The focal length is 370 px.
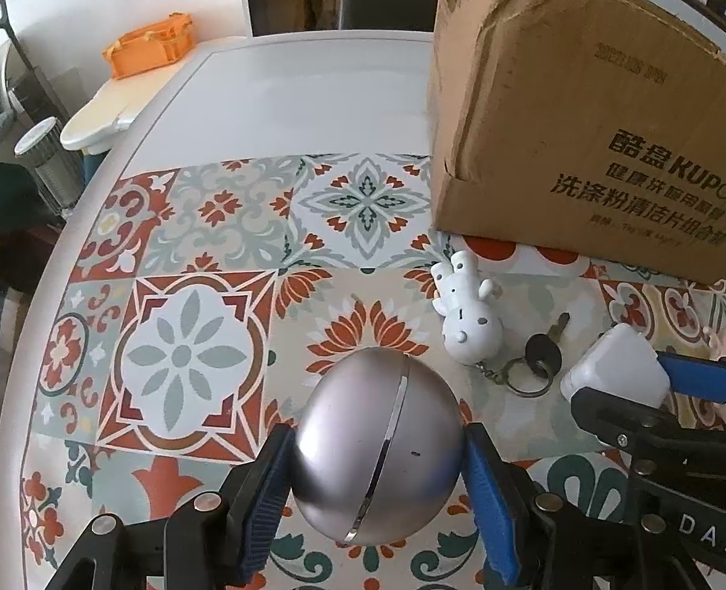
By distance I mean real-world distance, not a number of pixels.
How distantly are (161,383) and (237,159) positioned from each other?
163 millimetres

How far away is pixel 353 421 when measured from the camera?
3.74 inches

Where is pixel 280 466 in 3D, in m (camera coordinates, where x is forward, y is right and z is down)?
(0.091, -0.023, 0.046)

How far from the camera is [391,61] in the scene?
33.5 centimetres

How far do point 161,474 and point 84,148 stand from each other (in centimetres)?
111.9

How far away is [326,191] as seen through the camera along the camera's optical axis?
8.73 inches

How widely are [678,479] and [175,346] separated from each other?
0.206 metres

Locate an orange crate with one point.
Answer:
[149, 45]

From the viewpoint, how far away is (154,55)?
0.904m

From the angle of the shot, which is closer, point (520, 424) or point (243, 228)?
point (520, 424)

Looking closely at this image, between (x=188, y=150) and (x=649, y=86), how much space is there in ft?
0.957

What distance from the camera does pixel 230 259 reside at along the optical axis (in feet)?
0.639

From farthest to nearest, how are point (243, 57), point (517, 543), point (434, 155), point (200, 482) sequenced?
point (243, 57), point (434, 155), point (200, 482), point (517, 543)

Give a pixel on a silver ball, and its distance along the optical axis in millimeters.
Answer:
[376, 428], 94 millimeters

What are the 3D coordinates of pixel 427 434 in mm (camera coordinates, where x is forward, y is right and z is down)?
(95, 17, 38)

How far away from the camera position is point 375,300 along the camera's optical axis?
180 millimetres

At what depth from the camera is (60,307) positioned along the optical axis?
180 millimetres

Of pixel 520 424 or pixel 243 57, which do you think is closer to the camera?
pixel 520 424

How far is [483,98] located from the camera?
12.2cm
